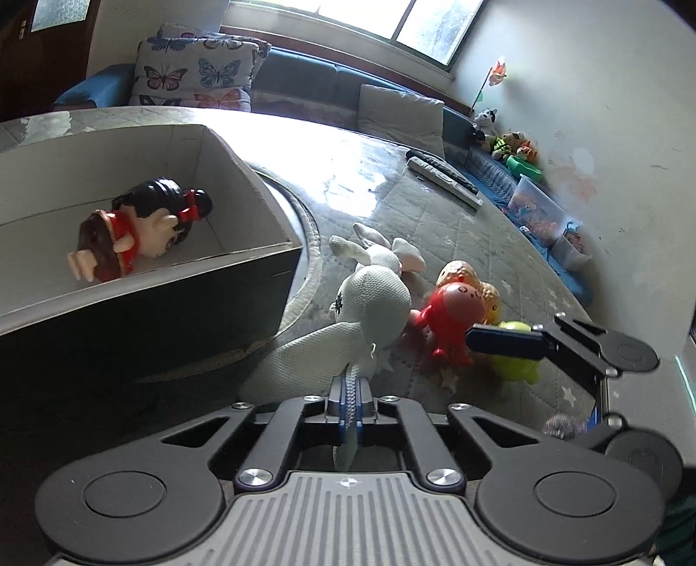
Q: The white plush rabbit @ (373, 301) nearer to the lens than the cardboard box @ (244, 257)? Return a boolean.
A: False
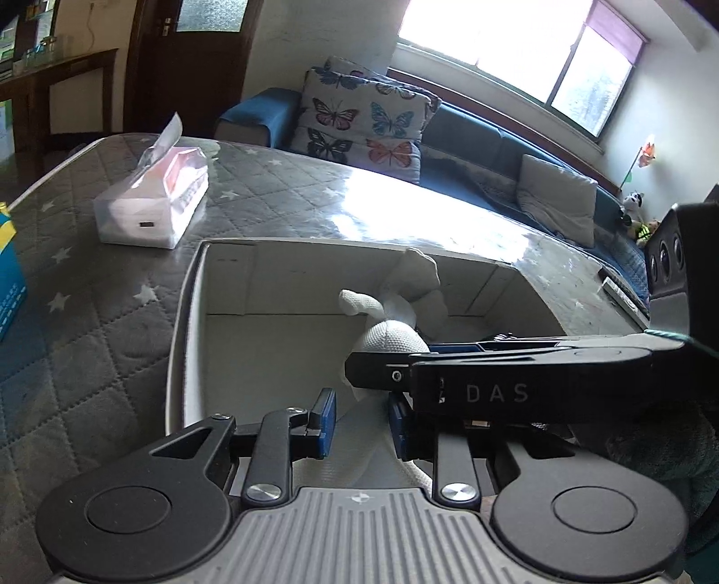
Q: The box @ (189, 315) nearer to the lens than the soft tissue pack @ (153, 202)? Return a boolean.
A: True
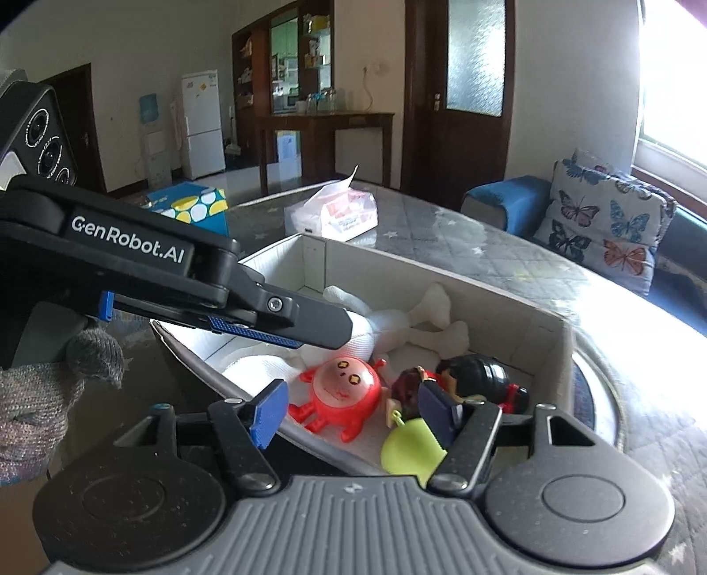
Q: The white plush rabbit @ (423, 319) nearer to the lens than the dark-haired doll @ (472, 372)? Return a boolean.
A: False
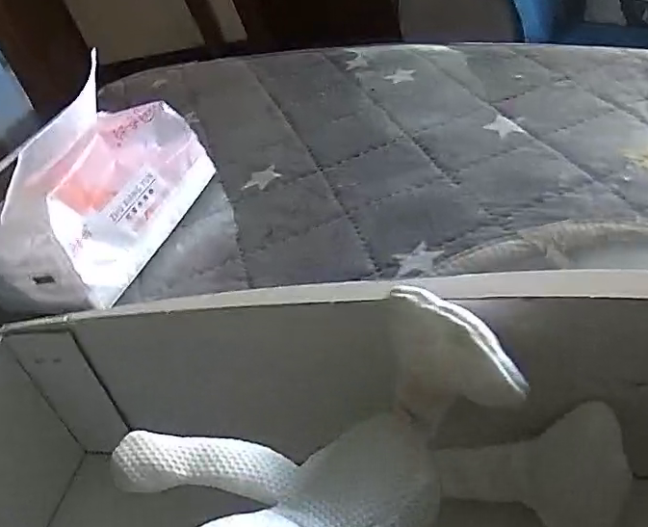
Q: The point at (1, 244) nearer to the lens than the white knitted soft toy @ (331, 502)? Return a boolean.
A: False
